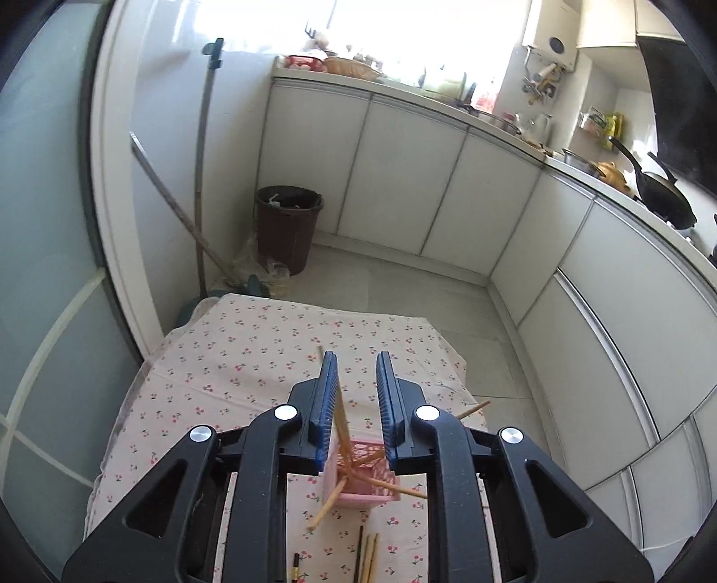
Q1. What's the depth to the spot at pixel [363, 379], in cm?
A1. 46.2 centimetres

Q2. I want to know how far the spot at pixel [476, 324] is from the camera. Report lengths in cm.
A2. 112.2 centimetres

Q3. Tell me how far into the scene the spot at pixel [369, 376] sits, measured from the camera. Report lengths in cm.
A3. 47.1 centimetres

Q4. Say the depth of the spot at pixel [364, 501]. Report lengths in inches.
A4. 9.2 inches

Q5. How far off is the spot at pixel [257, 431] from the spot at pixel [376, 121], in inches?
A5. 43.4 inches

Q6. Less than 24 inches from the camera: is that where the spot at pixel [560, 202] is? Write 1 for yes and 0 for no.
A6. 0

